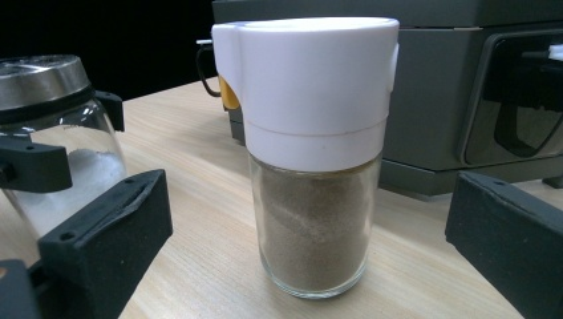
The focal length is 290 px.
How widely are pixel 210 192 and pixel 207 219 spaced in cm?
3.6

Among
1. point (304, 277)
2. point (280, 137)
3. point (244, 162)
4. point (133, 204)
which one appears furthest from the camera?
point (244, 162)

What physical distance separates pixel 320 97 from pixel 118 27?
757 mm

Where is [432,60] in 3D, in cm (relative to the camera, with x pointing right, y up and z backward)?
(8.9, 5.8, -16.9)

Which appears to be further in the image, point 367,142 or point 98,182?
point 98,182

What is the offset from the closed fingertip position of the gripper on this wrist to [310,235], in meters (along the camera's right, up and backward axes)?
(0.004, -0.027, -0.012)

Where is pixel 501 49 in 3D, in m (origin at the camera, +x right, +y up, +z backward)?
(0.120, 0.059, -0.156)

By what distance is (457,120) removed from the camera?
17.7cm

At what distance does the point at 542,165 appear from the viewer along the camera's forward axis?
8.19 inches

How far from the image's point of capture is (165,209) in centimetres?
8.5

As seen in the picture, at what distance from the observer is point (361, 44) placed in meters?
0.088

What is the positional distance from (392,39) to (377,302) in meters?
0.125

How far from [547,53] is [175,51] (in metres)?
0.779

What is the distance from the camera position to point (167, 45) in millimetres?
751

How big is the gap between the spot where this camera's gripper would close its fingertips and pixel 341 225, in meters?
0.030

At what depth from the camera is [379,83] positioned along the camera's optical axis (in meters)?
0.098

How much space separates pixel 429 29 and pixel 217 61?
0.124 m

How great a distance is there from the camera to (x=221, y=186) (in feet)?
0.803

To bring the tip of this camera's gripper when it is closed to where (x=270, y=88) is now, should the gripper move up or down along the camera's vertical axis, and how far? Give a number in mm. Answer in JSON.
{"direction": "up", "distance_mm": 30}

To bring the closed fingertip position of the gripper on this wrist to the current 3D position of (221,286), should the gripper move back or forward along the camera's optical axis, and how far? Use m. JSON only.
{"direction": "forward", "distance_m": 0.046}

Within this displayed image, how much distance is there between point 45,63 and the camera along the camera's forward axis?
0.170 meters

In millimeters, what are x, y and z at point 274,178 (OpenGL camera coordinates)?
(-3, -8, -115)

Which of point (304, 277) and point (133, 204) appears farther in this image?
point (304, 277)

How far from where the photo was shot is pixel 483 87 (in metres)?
0.165

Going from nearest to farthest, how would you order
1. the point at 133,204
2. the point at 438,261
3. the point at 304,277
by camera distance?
1. the point at 133,204
2. the point at 304,277
3. the point at 438,261

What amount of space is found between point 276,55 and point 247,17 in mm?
165
